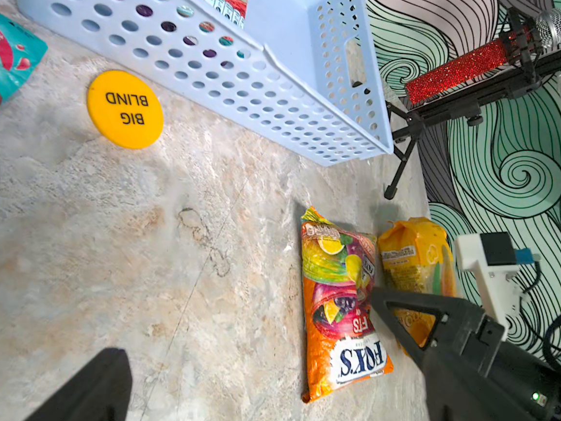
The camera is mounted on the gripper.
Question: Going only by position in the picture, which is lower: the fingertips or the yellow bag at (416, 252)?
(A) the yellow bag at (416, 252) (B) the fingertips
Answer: (B) the fingertips

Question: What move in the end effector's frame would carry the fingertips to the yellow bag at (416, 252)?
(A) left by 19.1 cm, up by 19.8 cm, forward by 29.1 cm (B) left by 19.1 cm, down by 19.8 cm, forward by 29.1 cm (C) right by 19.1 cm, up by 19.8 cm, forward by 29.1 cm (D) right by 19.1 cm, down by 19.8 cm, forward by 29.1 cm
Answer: (D) right by 19.1 cm, down by 19.8 cm, forward by 29.1 cm

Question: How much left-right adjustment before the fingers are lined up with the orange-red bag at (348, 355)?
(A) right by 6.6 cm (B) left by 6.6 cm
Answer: (A) right by 6.6 cm

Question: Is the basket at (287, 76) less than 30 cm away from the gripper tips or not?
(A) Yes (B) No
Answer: (A) Yes

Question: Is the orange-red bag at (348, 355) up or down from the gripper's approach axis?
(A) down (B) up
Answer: (A) down

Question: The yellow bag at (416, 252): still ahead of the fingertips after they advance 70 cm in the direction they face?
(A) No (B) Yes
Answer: (A) No

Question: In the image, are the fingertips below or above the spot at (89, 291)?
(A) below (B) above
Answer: (A) below

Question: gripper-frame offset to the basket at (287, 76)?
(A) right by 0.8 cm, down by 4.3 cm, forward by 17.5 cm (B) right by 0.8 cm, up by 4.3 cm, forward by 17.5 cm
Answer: (B) right by 0.8 cm, up by 4.3 cm, forward by 17.5 cm

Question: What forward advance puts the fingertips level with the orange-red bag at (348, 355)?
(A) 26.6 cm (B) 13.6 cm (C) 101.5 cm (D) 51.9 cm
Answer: (B) 13.6 cm

